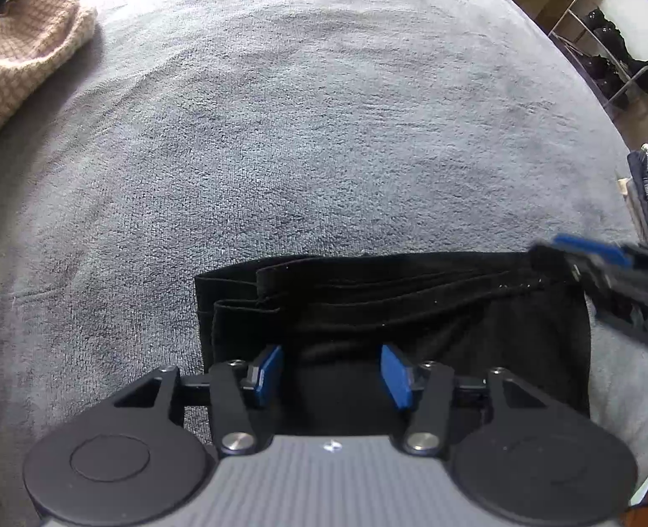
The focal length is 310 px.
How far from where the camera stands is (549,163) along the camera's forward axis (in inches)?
8.70

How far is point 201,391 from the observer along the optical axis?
3.46 inches

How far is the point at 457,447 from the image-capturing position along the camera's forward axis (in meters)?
0.055

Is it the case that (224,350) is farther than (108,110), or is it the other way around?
(108,110)

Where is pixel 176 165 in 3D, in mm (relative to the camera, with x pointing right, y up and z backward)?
(-89, 60, -169)

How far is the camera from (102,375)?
0.413 feet

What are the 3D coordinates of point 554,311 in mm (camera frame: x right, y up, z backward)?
(144, -28, -155)

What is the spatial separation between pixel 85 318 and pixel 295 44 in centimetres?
25.5

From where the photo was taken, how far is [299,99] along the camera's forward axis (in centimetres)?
19.7

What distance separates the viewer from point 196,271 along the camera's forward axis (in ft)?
0.498

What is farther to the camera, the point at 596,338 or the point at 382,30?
the point at 382,30

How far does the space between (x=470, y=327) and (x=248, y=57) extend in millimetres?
250

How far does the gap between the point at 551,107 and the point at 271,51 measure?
0.313 metres

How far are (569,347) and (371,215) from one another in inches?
6.03

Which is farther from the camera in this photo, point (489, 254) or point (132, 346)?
point (489, 254)

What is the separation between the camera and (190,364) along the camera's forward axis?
5.36 inches

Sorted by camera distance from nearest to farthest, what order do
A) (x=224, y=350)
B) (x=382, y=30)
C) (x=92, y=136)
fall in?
(x=224, y=350)
(x=92, y=136)
(x=382, y=30)

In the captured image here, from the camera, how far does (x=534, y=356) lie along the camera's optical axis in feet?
0.483

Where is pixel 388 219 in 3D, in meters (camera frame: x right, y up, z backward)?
(0.037, 0.025, -0.175)

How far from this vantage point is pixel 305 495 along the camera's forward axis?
4.7 cm

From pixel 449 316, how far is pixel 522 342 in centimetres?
5.2

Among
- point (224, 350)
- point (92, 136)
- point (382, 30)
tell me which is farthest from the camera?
point (382, 30)

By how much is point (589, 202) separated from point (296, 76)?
0.949ft
